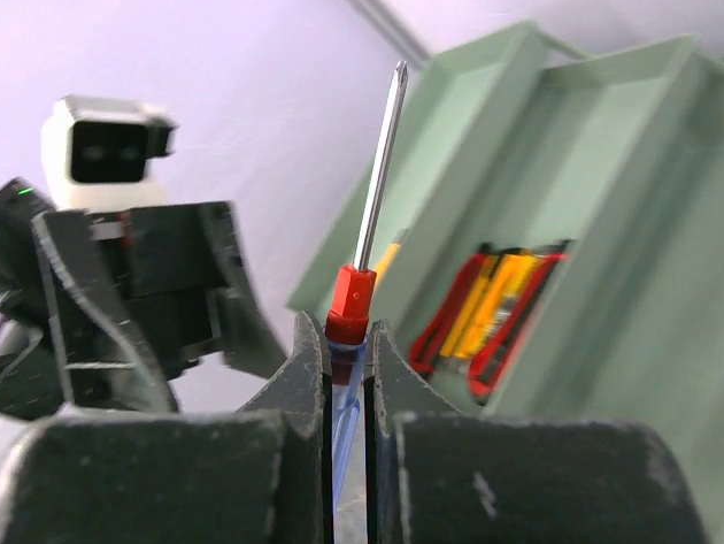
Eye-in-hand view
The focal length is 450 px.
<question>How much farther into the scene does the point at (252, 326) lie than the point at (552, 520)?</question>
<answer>0.212 m</answer>
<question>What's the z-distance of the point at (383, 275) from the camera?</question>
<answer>0.418 m</answer>
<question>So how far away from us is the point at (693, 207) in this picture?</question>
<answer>0.465 m</answer>
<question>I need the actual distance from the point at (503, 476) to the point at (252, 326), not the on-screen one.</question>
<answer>0.222 m</answer>
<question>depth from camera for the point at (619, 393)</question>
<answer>0.430 m</answer>
